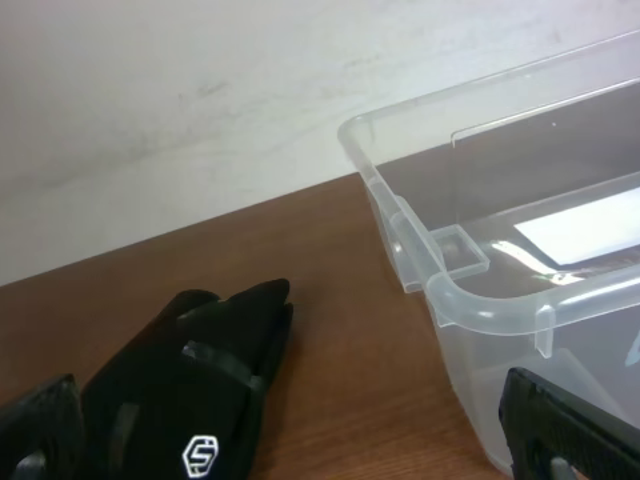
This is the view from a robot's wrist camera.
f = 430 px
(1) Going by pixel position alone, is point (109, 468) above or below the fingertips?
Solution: Point (109, 468) appears below the fingertips in the image.
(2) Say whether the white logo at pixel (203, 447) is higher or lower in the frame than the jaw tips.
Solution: In the frame, the white logo at pixel (203, 447) appears lower than the jaw tips.
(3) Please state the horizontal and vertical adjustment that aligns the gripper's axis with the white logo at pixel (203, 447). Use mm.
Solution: Shift 52 millimeters to the left and 144 millimeters down.
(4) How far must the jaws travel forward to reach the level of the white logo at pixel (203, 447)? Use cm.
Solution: Looks like 10.0 centimeters.
